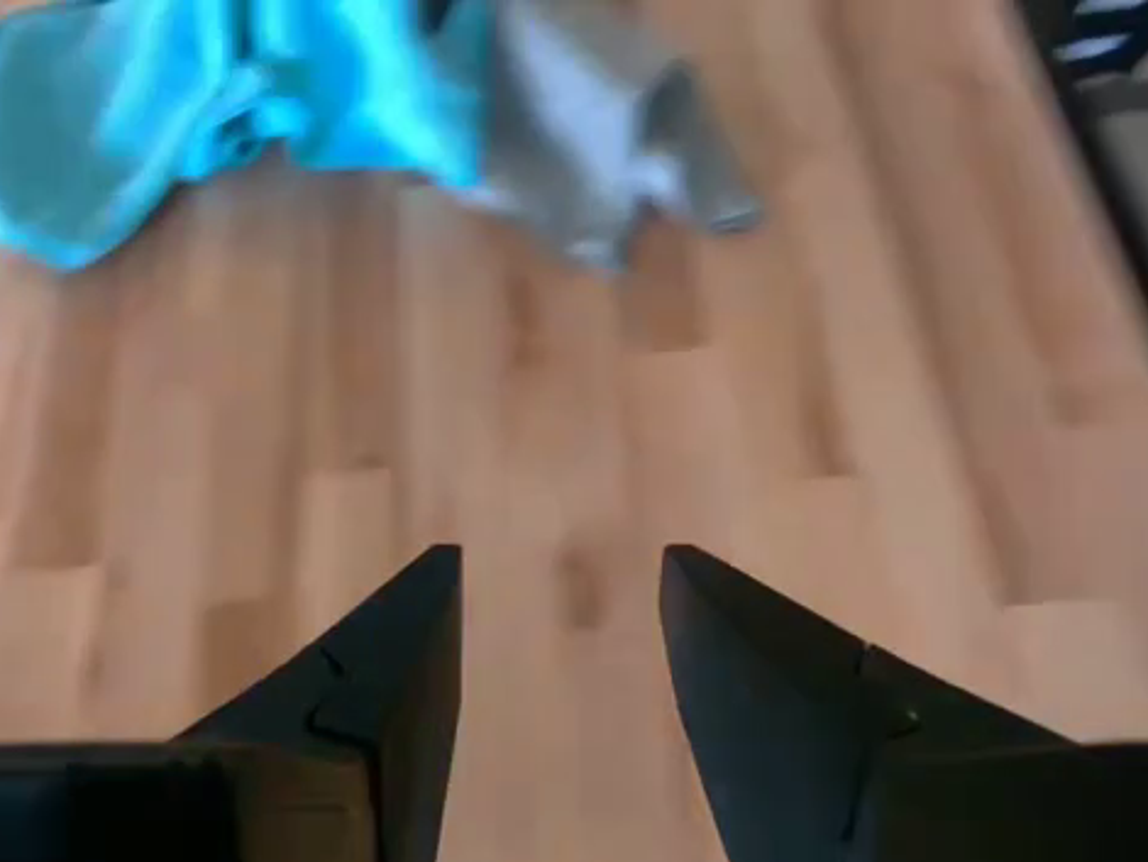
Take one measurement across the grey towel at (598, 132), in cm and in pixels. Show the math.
Real span ≈ 11.8 cm
Edges: (488, 112), (733, 158)
Apparent span = √((733 - 488)² + (158 - 112)²) = 249 px
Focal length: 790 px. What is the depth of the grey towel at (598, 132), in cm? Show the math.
Depth = focal length · real span / apparent span = 790 · 11.8 / 249 = 37.4 cm
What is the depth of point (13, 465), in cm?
33.8
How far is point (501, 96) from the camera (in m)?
0.372
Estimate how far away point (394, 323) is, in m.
0.356
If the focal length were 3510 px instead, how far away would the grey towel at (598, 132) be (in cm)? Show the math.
Depth = focal length · real span / apparent span = 3510 · 11.8 / 249 = 166.3 cm
